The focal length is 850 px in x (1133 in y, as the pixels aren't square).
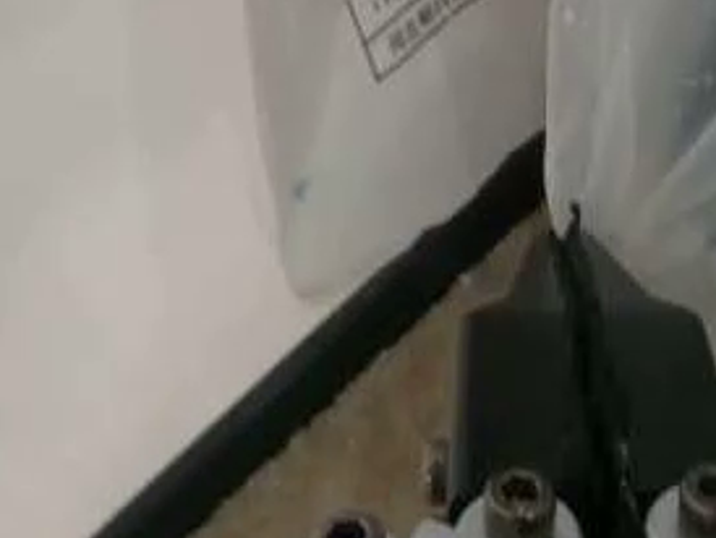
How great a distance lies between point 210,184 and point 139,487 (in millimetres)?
157

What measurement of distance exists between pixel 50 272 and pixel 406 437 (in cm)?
22.3

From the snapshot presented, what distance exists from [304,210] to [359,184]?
1.08 inches

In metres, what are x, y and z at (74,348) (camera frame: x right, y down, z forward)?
(-0.129, 0.028, 0.413)

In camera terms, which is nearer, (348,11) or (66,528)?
(348,11)

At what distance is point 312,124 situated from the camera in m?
0.353

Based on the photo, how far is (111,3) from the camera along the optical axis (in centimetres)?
33.4

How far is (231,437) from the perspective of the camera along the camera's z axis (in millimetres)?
505

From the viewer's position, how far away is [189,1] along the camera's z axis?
350 mm

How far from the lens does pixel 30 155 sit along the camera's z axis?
0.350 metres

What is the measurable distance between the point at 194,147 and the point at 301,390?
166mm

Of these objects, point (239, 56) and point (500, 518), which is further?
point (239, 56)

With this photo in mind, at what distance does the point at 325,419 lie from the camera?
53.8 cm

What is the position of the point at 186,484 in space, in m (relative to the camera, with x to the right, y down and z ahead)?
(-0.097, 0.094, 0.506)

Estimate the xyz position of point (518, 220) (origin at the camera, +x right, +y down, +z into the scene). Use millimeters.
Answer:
(108, -24, 555)

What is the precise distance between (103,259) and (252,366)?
114mm

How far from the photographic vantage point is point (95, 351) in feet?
1.382

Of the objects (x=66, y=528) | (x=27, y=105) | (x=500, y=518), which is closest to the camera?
(x=500, y=518)

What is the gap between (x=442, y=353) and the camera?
0.538 meters

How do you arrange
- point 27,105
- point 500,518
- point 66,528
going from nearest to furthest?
point 500,518
point 27,105
point 66,528

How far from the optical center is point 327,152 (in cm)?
36.6

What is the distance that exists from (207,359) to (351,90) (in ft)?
0.529

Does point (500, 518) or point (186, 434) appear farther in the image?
point (186, 434)
